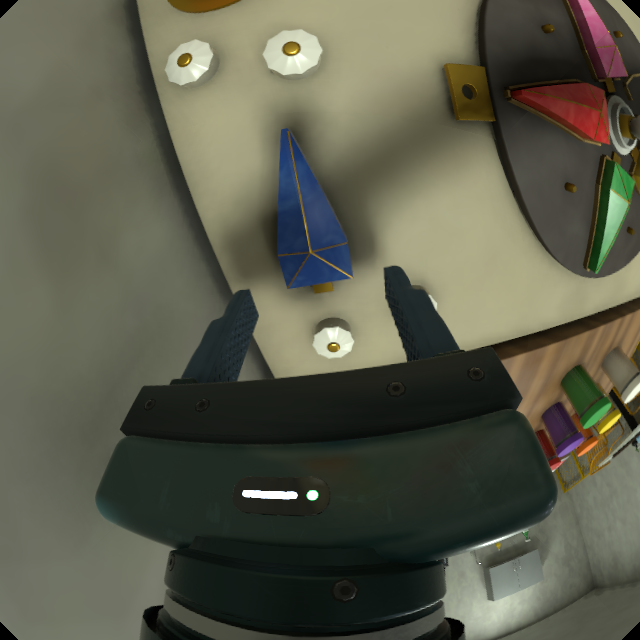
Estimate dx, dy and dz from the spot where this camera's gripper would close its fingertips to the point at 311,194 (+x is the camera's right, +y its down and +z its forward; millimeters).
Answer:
(-4, -63, 2)

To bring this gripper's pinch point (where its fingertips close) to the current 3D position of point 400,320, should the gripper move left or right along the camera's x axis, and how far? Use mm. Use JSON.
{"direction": "right", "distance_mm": 36}

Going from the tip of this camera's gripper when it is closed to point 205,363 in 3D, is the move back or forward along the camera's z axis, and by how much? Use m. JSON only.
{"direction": "back", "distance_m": 0.053}

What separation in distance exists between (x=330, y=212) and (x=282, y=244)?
0.039 m

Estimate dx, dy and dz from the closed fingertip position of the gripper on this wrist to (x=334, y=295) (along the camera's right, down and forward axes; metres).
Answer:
(0.013, -0.004, 0.069)

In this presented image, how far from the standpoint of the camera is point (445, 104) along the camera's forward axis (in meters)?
0.127

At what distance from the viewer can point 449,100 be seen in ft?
0.410

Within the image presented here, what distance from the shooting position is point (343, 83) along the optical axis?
0.125 m

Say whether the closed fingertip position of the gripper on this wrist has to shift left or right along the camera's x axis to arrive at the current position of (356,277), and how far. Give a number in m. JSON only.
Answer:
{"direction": "right", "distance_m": 0.031}

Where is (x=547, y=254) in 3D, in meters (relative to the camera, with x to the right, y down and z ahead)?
(0.222, -0.064, 0.186)

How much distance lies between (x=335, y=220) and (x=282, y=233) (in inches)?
1.44

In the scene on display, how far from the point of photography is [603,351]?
237 millimetres

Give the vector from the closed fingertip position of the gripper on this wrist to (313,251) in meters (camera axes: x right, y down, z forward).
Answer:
(-0.003, -0.028, 0.016)

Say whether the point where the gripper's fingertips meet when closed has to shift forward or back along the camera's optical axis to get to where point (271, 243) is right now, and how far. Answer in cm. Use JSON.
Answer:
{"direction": "forward", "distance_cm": 4.3}

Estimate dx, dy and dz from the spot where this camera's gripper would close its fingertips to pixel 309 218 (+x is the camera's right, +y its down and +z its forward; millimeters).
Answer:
(-5, -48, 8)

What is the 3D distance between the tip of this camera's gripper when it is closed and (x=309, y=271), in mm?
37

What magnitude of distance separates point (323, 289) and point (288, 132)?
12.3 cm

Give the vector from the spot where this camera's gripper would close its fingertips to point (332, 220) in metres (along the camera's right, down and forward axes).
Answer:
(0.010, -0.049, 0.014)

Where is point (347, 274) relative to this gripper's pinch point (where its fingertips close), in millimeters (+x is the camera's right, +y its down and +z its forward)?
(21, -17, 35)

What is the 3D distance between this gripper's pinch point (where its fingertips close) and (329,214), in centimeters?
5.5
